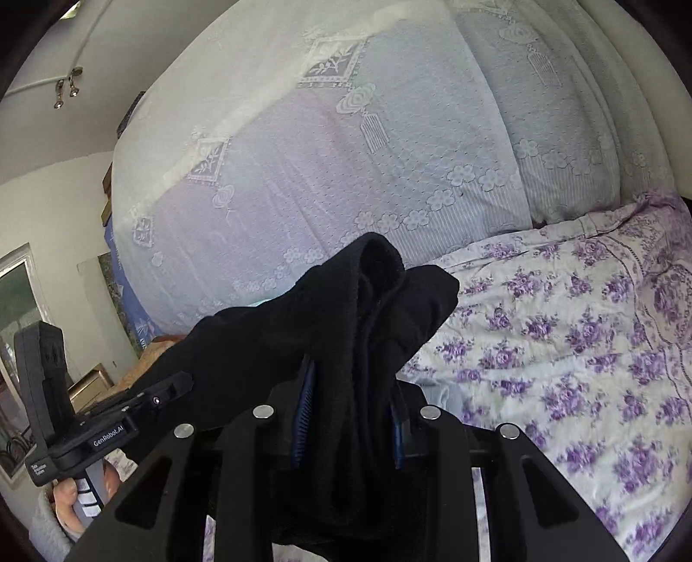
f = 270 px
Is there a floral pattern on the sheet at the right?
Yes, purple flowers
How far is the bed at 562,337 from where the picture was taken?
30.0 cm
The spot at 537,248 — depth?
37.9 cm
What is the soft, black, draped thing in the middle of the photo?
A piece of cloth, possibly a garment
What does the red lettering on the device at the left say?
The lettering is white, and it says GenRobot.AI
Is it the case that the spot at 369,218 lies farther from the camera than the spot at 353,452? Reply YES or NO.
YES
